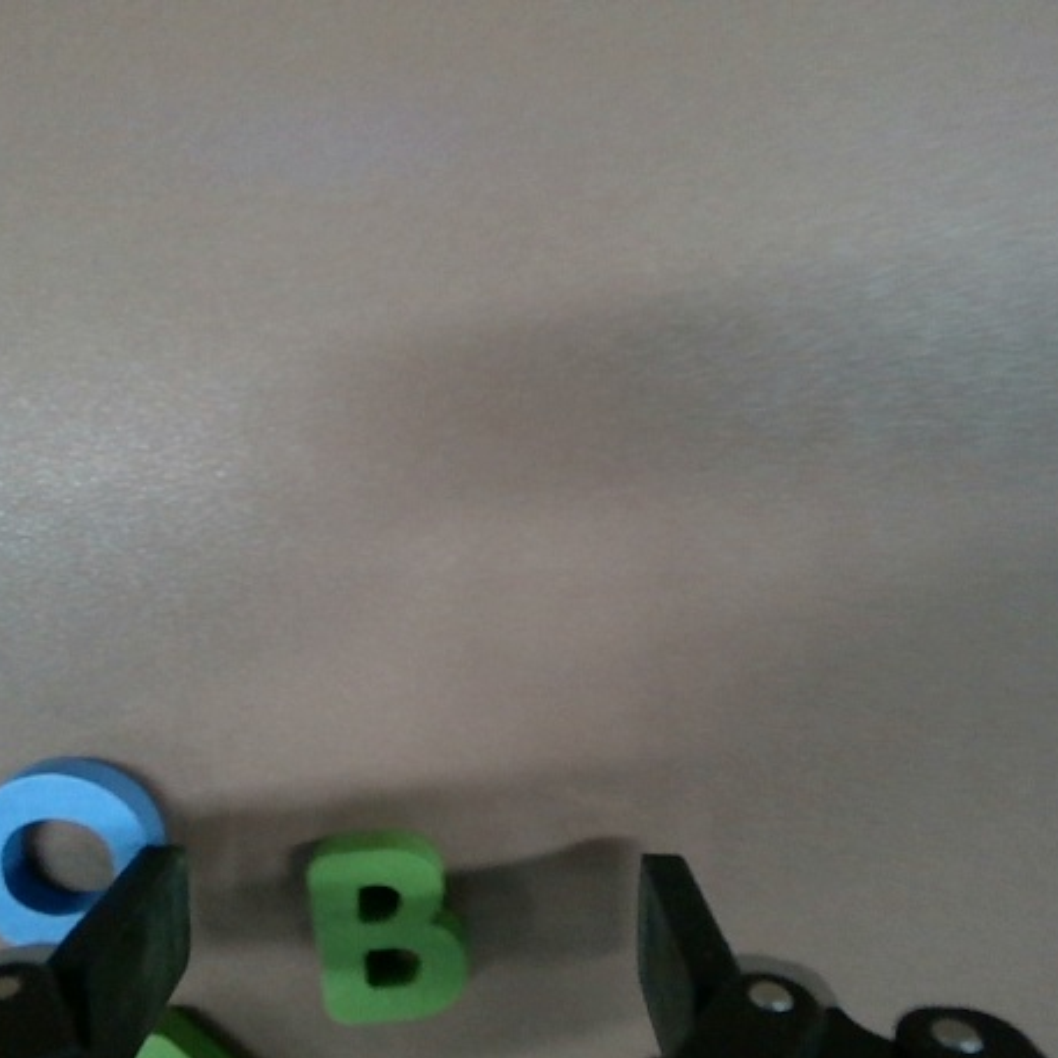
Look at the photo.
grip width for the small green letter near (x=393, y=950) ... 0.9 inches
distance camera to the small green letter near (x=393, y=950) ... 6.3 inches
